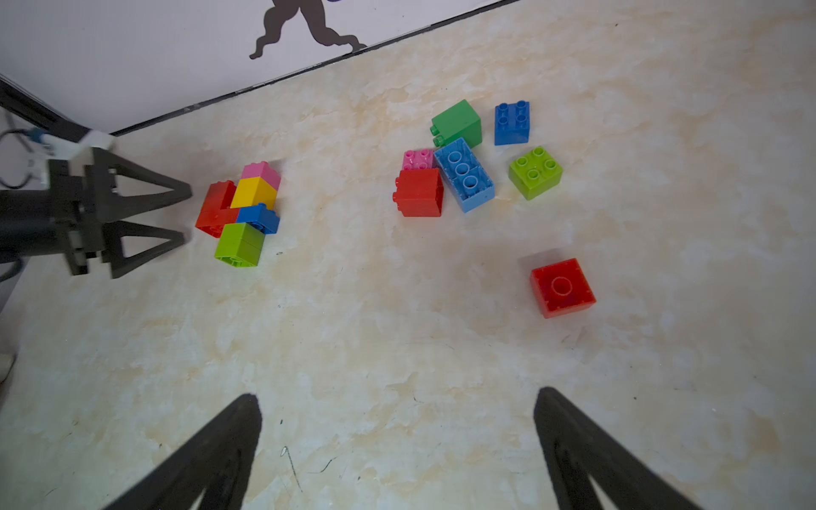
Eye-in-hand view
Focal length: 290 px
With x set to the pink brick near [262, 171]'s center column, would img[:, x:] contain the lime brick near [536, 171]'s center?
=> Yes
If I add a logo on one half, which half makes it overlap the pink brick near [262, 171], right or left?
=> Left
